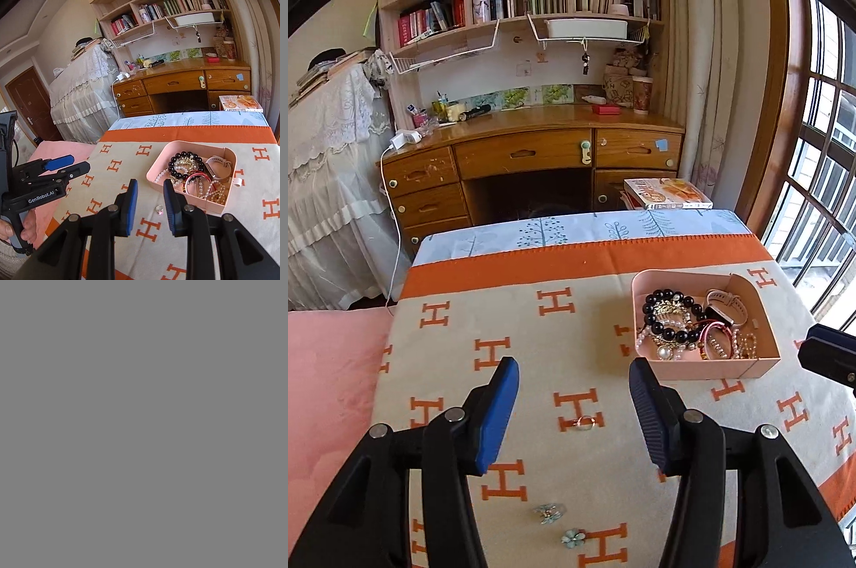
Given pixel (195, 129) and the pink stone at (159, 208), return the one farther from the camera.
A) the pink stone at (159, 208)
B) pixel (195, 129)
B)
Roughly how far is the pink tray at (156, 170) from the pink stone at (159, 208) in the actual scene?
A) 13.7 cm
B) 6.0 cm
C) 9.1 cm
C)
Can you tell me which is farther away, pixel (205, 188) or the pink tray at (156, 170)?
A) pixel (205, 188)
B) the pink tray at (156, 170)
B)
